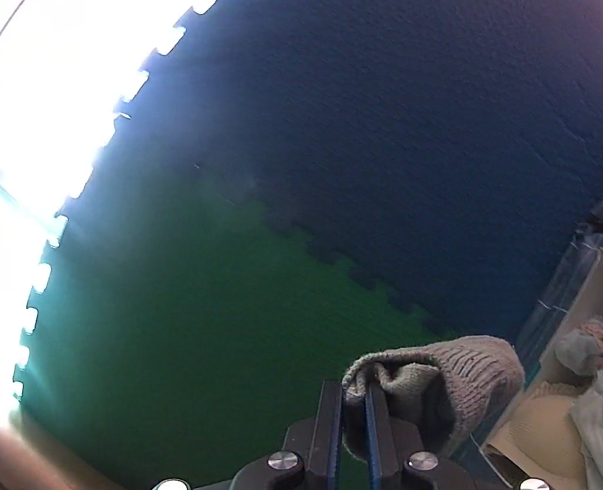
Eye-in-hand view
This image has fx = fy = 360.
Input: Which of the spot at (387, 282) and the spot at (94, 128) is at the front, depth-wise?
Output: spot at (94, 128)
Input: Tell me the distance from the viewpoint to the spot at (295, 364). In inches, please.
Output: 20.8
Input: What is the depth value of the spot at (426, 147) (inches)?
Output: 20.2
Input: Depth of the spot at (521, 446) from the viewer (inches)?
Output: 10.4
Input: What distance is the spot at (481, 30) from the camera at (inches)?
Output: 19.5
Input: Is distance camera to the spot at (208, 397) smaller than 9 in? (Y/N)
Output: N
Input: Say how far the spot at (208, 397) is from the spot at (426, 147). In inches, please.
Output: 20.1
